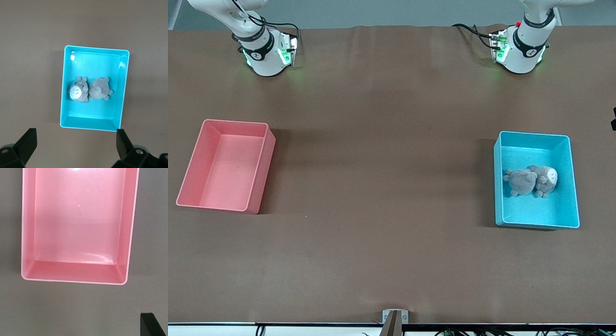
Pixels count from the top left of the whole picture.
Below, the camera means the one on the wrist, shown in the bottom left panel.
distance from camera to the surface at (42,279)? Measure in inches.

23 in

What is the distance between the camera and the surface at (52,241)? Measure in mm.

658 mm

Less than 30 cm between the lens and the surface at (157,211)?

no

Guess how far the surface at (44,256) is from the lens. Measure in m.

0.67 m

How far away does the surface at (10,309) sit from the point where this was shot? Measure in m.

0.71 m

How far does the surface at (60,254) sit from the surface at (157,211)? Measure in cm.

27 cm

